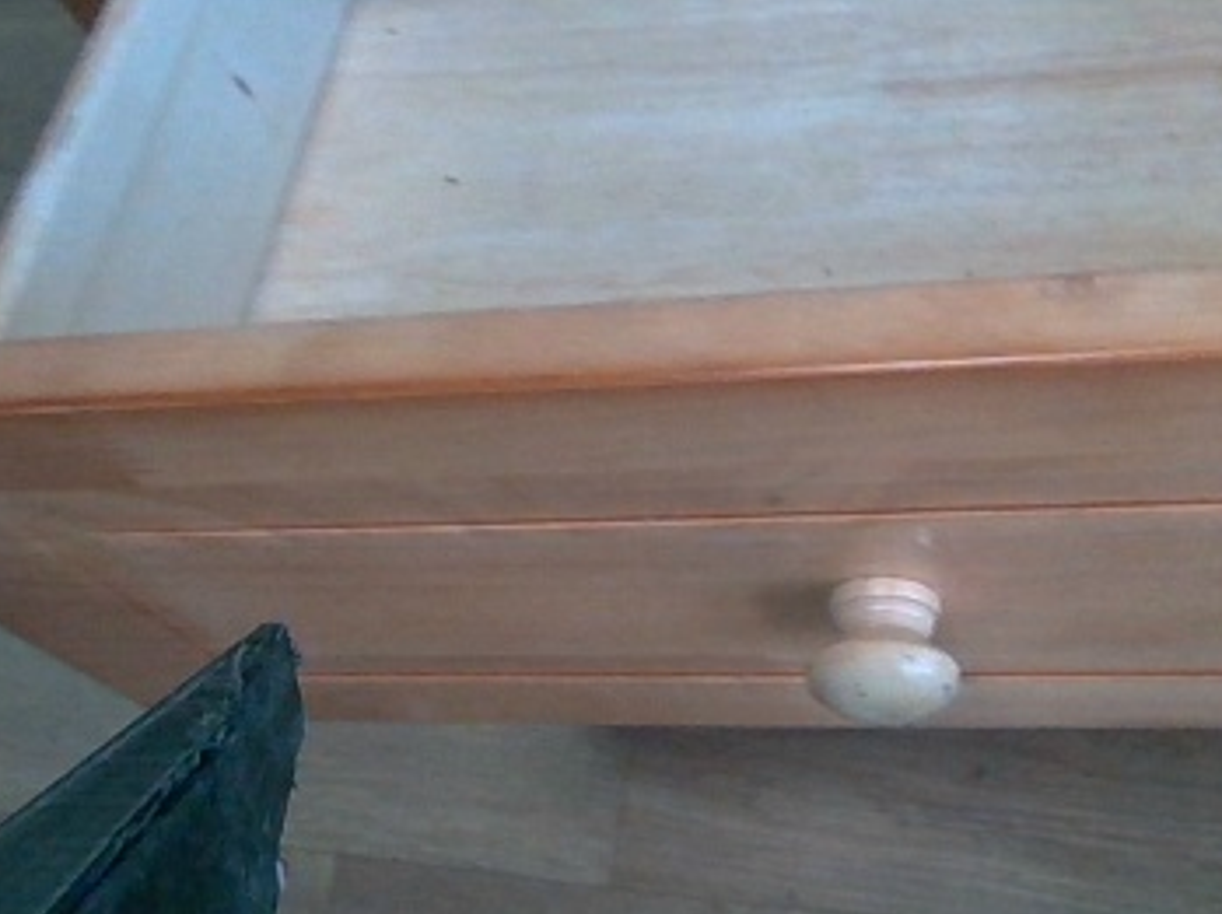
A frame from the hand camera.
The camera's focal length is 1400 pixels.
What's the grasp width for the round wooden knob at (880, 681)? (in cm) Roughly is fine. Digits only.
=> 2
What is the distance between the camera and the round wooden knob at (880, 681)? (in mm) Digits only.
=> 217
